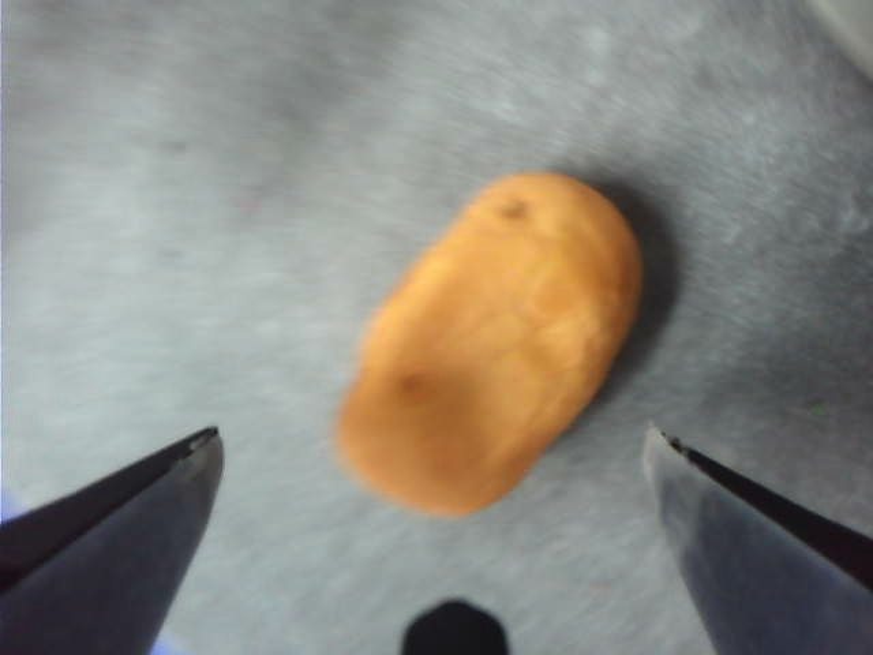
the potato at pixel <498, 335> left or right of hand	right
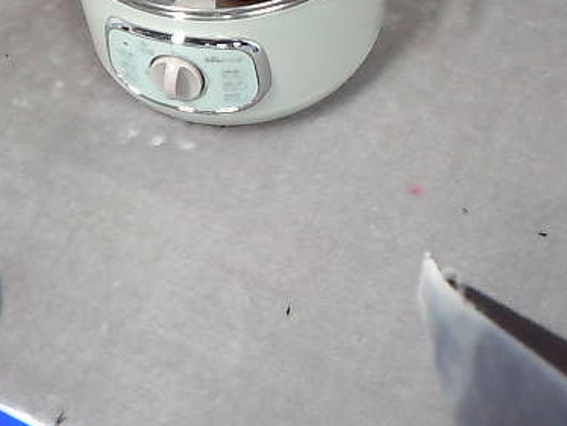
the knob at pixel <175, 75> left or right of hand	left
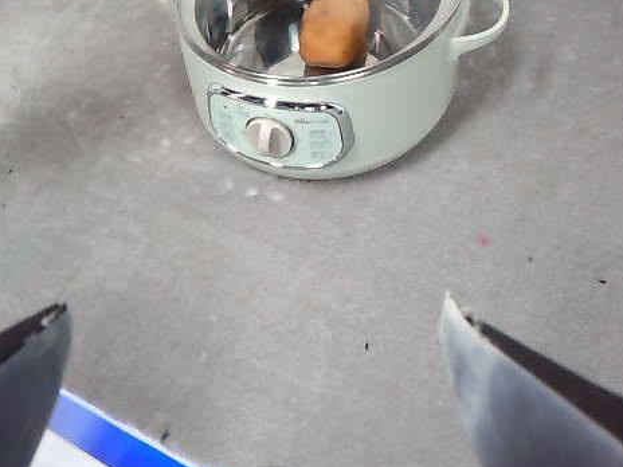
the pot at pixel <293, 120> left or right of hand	right
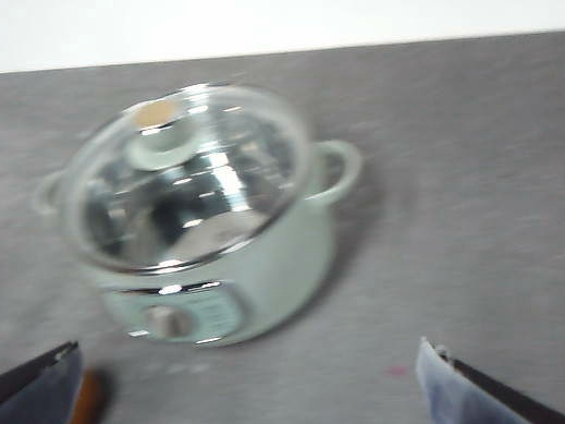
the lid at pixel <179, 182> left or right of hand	left
